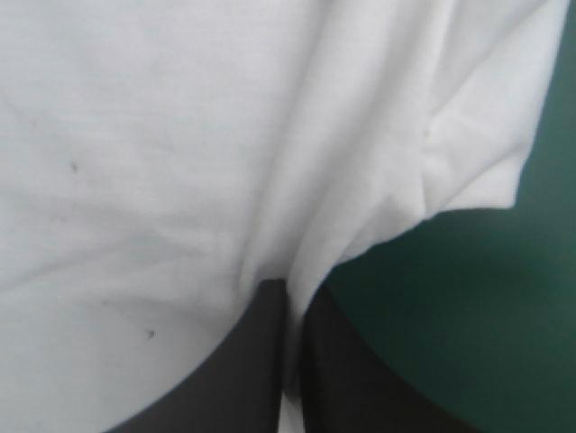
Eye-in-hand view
Q1. How far does the camera sit from the T-shirt at column 181, row 162?
a: 4.2cm
b: 11.1cm
c: 6.8cm
d: 2.6cm
A1. b: 11.1cm

Q2. How far back from the lens is point column 374, row 327?
a: 36.7cm
b: 12.3cm
c: 21.3cm
d: 63.3cm
A2. b: 12.3cm

Q3. So how far away from us is point column 390, row 37 in this picture?
a: 9.6cm
b: 14.0cm
A3. a: 9.6cm

